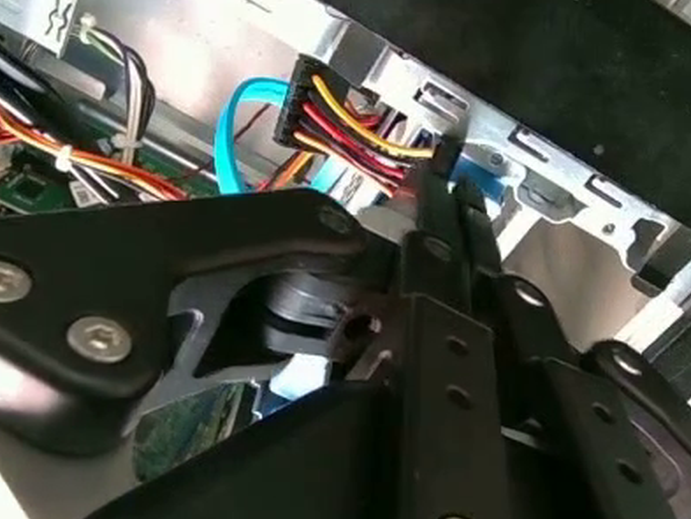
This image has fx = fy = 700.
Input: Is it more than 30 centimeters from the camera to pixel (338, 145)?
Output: no
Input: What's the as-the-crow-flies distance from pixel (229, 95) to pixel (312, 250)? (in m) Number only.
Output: 0.249
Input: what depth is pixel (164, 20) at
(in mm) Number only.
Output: 323
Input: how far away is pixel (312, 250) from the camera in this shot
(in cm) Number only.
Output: 10.7
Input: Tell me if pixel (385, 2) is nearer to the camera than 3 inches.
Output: no
